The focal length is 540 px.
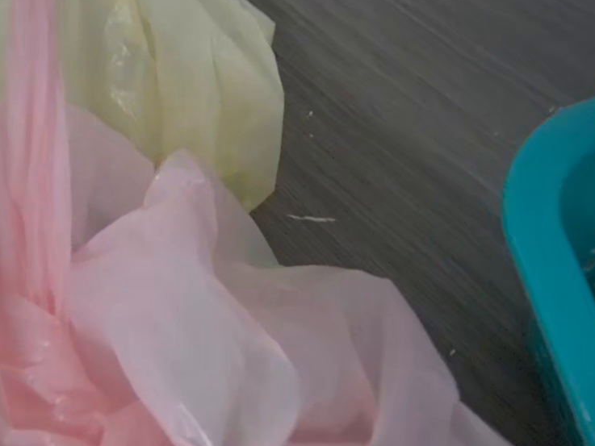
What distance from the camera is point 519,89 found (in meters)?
0.31

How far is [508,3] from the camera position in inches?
12.80

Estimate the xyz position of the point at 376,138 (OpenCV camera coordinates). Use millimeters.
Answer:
(36, -40, 299)

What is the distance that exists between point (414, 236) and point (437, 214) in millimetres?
15

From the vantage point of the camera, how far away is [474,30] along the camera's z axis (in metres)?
0.32

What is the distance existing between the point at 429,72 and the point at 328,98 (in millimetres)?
51

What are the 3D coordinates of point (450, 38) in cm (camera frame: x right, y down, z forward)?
(7.5, -9.0, 31.9)

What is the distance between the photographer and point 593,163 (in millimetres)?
176

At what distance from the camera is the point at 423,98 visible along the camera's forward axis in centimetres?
30.6

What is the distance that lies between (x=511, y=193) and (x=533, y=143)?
0.01 metres

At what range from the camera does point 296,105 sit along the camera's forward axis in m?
0.31

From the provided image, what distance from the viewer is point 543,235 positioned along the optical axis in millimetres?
162

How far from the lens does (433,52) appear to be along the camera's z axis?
0.32m

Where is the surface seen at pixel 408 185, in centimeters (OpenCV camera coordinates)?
(5.0, -1.7, 28.9)

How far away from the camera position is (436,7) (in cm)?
32.7
